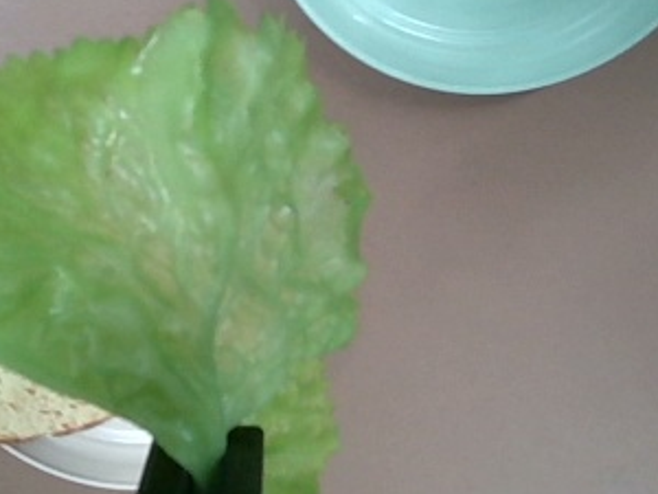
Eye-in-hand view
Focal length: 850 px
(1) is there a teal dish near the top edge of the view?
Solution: Yes, top right.
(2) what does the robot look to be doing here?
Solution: It seems to be moving lettuce to or from a plate, maybe for making a sandwich.
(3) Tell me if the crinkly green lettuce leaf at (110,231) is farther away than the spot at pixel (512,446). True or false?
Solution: false
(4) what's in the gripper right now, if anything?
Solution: The black gripper fingers are holding a green lettuce leaf by its narrow end.
